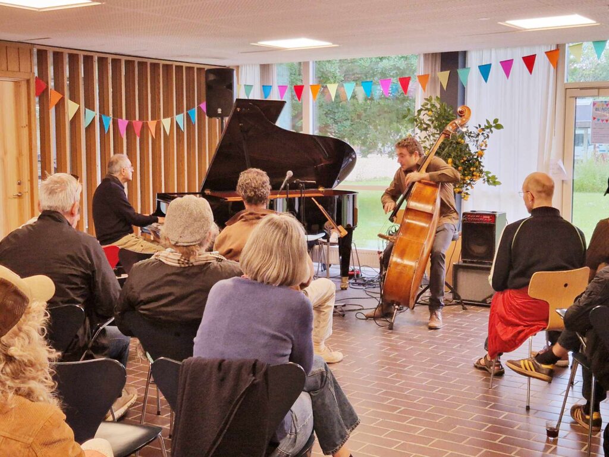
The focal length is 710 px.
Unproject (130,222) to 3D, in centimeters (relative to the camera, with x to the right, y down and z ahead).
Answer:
(-162, -5, 660)

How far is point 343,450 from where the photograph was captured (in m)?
3.02

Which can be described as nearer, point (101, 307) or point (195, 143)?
point (101, 307)

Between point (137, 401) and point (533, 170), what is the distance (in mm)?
5743

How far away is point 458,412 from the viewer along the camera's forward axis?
4.28 m

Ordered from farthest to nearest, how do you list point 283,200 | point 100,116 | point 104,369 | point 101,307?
point 100,116 → point 283,200 → point 101,307 → point 104,369

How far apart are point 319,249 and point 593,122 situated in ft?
12.3

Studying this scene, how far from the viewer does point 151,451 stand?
3719mm

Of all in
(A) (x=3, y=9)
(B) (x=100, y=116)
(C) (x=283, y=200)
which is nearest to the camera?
(A) (x=3, y=9)

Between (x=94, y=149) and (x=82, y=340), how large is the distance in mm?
5189

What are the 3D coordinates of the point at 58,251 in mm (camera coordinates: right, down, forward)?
(-1241, 116, 3584)

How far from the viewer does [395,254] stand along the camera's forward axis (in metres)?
5.90

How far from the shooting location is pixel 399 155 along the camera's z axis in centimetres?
652

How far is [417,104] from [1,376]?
8.32 m

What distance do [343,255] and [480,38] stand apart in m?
2.71

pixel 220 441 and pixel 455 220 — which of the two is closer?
pixel 220 441

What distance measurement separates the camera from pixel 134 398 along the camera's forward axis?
429 centimetres

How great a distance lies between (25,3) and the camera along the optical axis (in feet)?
17.9

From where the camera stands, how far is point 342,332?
20.4ft

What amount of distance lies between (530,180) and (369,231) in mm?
5489

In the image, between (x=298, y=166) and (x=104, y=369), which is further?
(x=298, y=166)

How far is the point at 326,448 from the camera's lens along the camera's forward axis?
9.64 ft

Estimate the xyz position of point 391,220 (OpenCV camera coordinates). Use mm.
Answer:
(785, -72, 6402)
